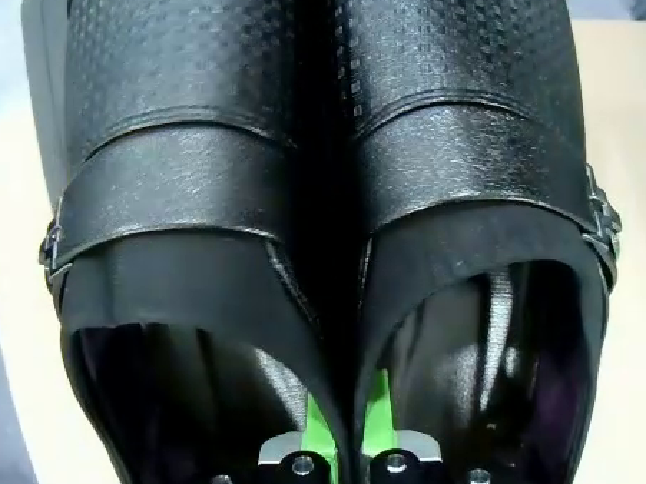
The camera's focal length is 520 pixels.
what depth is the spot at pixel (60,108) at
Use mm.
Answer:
About 179 millimetres
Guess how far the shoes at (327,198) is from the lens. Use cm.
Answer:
About 13.0 centimetres
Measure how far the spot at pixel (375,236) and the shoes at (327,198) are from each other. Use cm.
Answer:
About 2.5 centimetres
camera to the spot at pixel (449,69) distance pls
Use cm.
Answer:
About 11.2 centimetres
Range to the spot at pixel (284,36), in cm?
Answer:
About 12.3 centimetres
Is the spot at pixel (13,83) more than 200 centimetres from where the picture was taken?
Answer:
No
